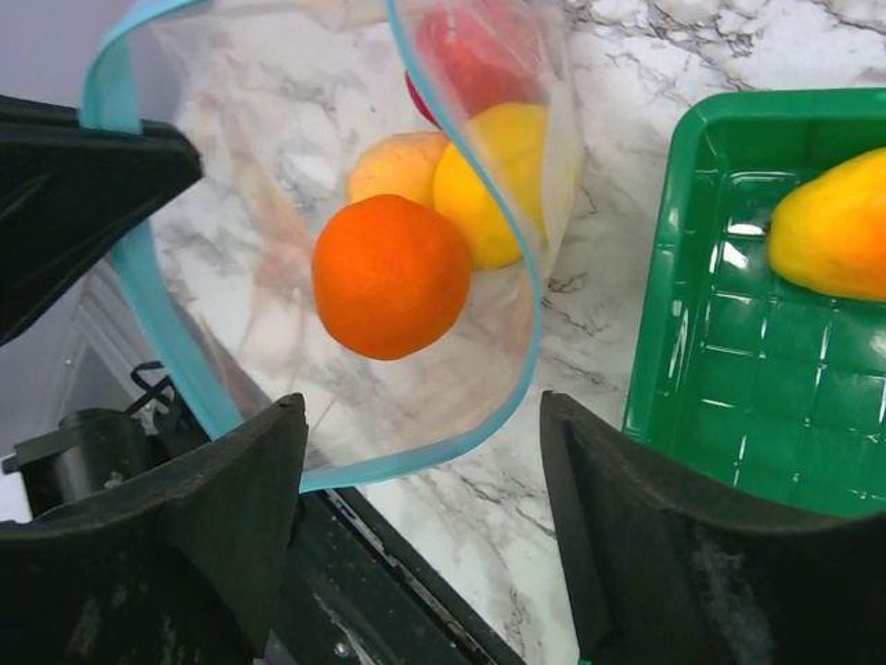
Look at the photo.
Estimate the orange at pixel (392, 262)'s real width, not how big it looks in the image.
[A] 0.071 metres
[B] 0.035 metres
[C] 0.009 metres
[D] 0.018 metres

A

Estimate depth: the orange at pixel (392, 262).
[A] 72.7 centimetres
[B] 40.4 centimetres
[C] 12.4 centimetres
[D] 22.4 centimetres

D

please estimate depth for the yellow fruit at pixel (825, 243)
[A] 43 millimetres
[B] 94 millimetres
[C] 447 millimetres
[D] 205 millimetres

D

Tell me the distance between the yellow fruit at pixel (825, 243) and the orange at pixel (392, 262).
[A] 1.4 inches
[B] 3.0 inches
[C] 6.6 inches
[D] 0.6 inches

C

